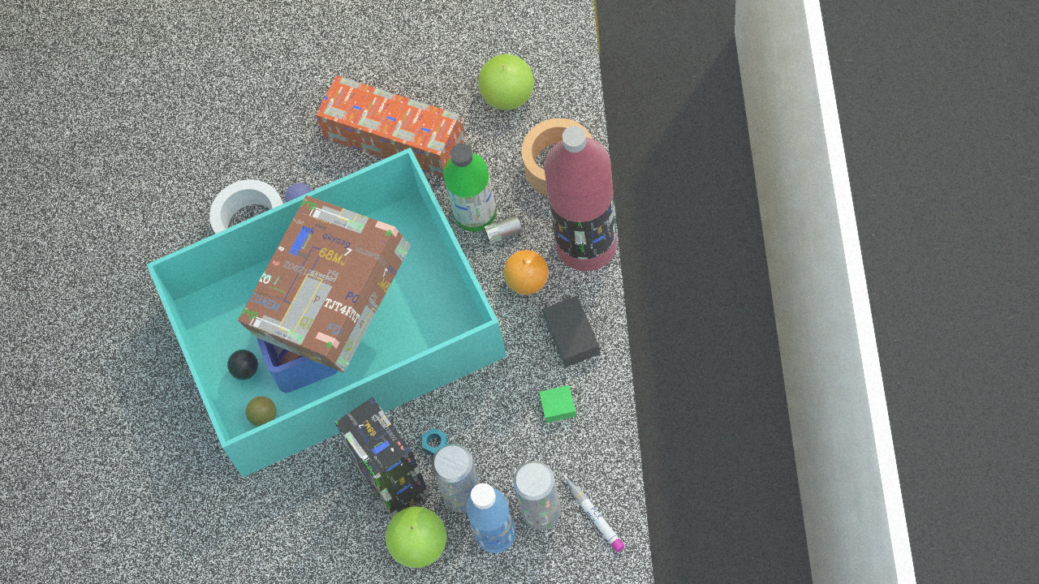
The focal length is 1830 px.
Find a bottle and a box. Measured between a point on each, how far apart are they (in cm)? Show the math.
Bottle: pixel (581, 200), depth ≈ 240.4 cm
Box: pixel (571, 331), depth ≈ 253.1 cm
Offset in the image plane ≈ 17.5 cm
Depth offset = 253.1 − 240.4 = 12.7 cm
Distance = √(offset in the image plane² + depth offset²) = √(17.5² + 12.7²) = 21.6 cm
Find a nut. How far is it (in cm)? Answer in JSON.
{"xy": [431, 435], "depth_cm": 250.5}
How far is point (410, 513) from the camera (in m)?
2.399
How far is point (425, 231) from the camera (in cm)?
264.5
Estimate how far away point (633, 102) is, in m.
3.539
